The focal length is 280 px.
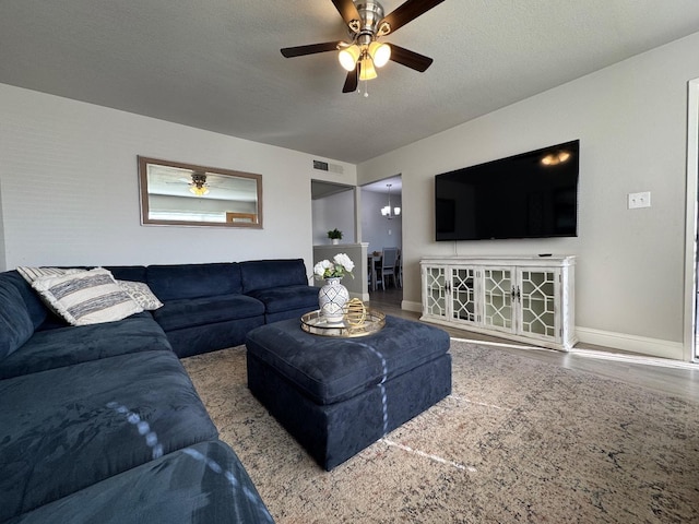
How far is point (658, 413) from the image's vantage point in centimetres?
154

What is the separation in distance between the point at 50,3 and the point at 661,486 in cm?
397

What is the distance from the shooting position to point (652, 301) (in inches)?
91.7

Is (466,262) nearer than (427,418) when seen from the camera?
No

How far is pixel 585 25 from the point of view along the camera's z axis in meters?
1.99

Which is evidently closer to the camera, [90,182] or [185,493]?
[185,493]

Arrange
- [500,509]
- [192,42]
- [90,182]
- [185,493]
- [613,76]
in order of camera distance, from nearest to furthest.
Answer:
[185,493] → [500,509] → [192,42] → [613,76] → [90,182]

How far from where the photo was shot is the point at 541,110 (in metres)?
2.88

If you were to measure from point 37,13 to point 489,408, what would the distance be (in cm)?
373

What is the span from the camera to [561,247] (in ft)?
9.20

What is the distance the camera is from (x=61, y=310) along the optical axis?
6.11 feet

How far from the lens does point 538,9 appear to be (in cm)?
184

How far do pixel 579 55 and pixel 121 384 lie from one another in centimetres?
369

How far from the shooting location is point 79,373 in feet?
3.81

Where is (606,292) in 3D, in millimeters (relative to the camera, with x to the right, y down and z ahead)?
(2331, 272, 2551)

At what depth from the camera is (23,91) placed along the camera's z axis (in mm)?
2592

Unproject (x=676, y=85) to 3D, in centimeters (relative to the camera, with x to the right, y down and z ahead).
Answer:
(253, -136, 218)

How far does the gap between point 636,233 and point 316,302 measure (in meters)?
3.10

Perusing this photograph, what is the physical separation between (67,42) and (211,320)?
2.35 meters

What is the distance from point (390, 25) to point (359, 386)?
2.07 metres

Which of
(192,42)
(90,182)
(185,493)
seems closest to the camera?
(185,493)

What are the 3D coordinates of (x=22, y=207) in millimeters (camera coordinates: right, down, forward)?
(-3014, -498, 2594)

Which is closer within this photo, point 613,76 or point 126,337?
point 126,337
